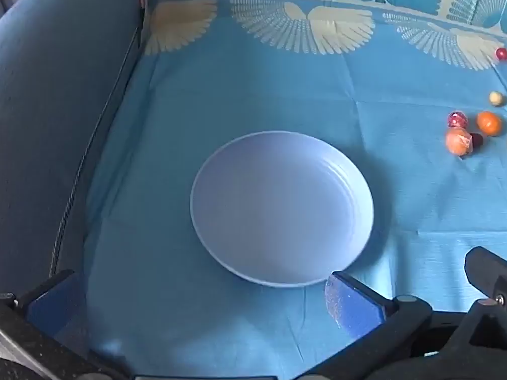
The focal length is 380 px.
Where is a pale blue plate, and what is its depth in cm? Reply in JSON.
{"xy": [280, 207], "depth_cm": 39.7}
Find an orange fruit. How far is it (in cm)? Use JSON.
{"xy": [490, 123], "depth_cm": 42.3}
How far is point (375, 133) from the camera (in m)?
0.456
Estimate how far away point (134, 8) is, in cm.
57.1
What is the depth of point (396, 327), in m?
0.079
